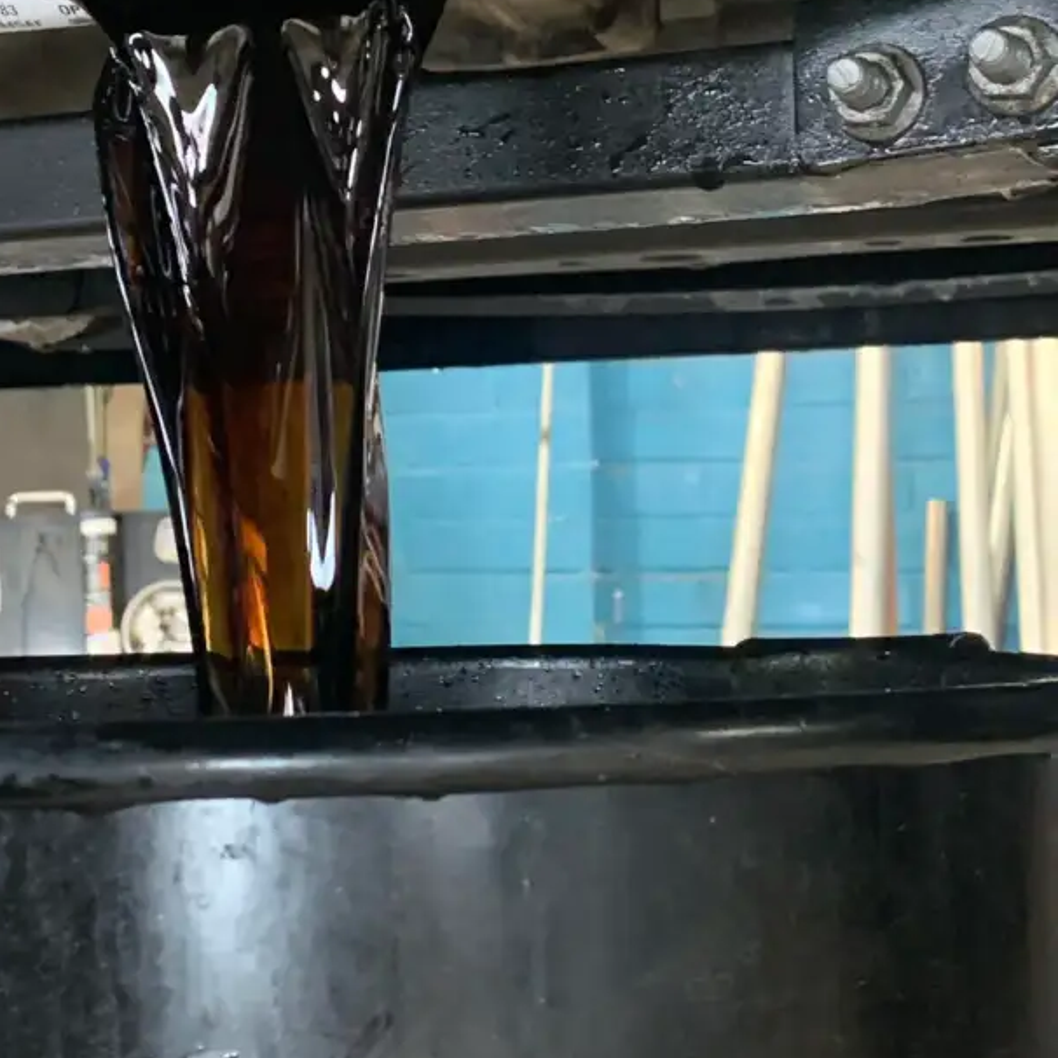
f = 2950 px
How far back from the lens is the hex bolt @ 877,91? 30.4 inches.
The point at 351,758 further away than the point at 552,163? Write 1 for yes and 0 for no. 0
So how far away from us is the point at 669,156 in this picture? 32.0 inches.
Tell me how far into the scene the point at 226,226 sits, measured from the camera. 29.0 inches.
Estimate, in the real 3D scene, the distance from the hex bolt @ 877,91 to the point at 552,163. 4.1 inches.
